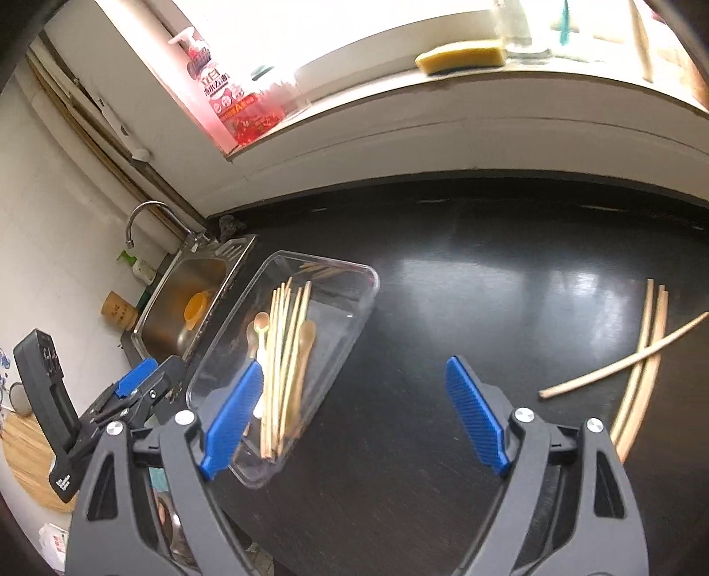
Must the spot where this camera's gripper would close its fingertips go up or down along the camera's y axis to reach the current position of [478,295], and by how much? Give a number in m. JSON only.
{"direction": "up", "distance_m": 0.031}

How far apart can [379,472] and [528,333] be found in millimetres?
190

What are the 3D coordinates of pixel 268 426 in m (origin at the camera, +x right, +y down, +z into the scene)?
(-0.098, 0.151, 0.264)

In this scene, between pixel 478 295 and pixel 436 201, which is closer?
pixel 478 295

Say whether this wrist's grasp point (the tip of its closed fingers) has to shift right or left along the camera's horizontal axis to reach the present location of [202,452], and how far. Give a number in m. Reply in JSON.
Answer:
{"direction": "left", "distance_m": 0.046}

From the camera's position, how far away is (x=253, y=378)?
0.106m

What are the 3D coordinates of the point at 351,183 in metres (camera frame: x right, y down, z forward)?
(-0.008, -0.174, 0.421)

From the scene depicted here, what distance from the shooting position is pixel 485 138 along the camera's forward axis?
0.865ft

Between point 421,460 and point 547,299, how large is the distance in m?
0.194

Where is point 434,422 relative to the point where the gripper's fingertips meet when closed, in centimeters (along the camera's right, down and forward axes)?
(6.9, 8.2, 8.6)

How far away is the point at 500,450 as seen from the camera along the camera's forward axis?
6.1 centimetres

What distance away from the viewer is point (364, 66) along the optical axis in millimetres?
297

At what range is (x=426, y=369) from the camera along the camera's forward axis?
0.248 metres

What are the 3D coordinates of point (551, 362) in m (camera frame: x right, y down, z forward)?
(0.175, 0.065, 0.191)

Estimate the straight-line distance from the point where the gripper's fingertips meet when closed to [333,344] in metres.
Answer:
0.185

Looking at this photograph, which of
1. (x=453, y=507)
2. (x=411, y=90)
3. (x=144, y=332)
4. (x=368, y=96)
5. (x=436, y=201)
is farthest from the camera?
(x=144, y=332)

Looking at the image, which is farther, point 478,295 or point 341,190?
point 341,190

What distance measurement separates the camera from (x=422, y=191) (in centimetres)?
36.7

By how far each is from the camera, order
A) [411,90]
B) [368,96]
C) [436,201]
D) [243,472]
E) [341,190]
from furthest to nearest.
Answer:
1. [341,190]
2. [436,201]
3. [368,96]
4. [411,90]
5. [243,472]

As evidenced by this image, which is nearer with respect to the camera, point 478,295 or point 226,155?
point 478,295

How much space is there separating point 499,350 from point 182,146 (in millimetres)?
704

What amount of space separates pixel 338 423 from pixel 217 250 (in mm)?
539

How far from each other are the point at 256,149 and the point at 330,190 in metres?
0.162

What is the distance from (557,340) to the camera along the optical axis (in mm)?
198

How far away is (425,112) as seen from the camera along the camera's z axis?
26.9 cm

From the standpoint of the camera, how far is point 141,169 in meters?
0.534

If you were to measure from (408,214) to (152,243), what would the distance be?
0.989m
